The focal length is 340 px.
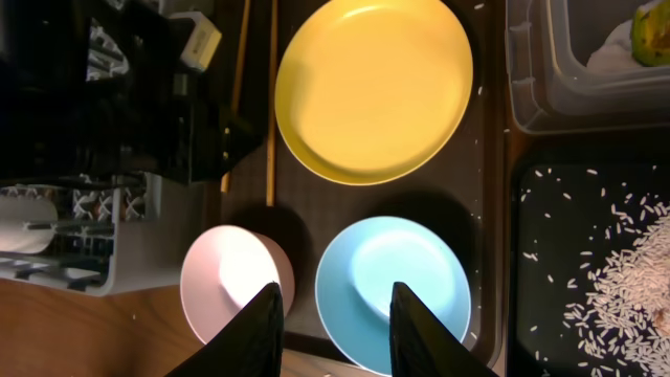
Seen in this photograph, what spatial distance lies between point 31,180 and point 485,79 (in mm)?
330

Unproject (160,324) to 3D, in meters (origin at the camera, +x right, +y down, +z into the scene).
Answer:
(-0.210, 0.168, 0.414)

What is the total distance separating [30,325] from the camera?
0.522 meters

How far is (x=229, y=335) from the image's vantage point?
0.229ft

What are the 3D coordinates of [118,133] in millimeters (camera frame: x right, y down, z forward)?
(-146, -37, 231)

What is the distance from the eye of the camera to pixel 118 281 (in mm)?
312

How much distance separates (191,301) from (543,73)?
1.248ft

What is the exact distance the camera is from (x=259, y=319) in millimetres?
79

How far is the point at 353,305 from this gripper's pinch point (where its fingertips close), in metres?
0.222

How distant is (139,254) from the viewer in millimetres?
328

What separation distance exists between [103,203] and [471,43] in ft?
1.516

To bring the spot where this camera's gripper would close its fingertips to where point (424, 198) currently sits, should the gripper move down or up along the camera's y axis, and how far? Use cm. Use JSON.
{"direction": "up", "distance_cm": 2.5}

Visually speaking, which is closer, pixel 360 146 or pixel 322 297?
pixel 322 297

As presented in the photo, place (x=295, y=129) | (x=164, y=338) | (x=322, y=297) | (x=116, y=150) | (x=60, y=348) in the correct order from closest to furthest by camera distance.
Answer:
(x=116, y=150) < (x=322, y=297) < (x=295, y=129) < (x=164, y=338) < (x=60, y=348)

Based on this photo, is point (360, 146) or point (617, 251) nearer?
point (617, 251)

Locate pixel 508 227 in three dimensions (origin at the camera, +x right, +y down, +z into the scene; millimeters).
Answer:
(140, 32, 268)

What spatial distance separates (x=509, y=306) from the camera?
262 millimetres

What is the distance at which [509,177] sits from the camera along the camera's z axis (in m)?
0.271

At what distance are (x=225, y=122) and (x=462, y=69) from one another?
20.4 cm

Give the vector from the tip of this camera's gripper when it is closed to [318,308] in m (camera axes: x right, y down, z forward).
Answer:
(-0.011, 0.065, 0.184)

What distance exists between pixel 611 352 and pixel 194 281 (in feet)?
1.174

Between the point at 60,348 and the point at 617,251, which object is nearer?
the point at 617,251

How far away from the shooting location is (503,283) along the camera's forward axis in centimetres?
26.6

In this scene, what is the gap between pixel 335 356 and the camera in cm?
31.8

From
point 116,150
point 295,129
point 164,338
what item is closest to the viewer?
point 116,150

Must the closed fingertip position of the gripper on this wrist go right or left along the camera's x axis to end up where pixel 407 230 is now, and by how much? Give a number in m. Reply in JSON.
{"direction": "right", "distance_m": 0.065}

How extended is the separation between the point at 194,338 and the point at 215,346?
383mm
